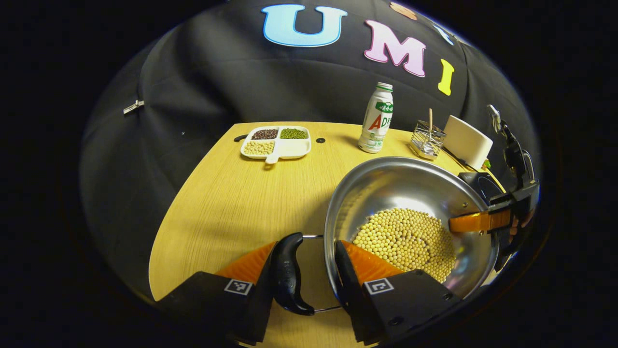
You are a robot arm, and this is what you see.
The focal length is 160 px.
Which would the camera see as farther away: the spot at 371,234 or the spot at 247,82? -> The spot at 247,82.
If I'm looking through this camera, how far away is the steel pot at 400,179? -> About 0.221 meters.
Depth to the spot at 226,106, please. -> About 0.452 meters.
